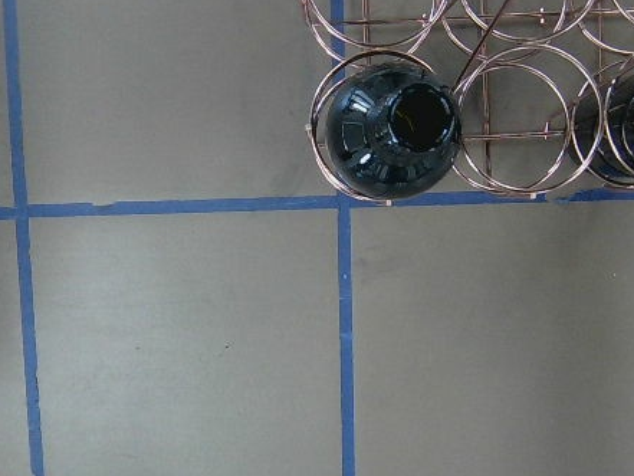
[INFO] the spot at pixel (148, 473) depth value: 52.7cm
[INFO] the spot at pixel (453, 76) observed depth: 50.0cm
[INFO] the spot at pixel (81, 191) distance from viewpoint: 51.4cm
[INFO] the spot at pixel (426, 472) z-depth: 51.9cm
[INFO] viewer distance to the spot at pixel (462, 282): 50.8cm
[INFO] camera depth of the spot at pixel (184, 272): 51.5cm
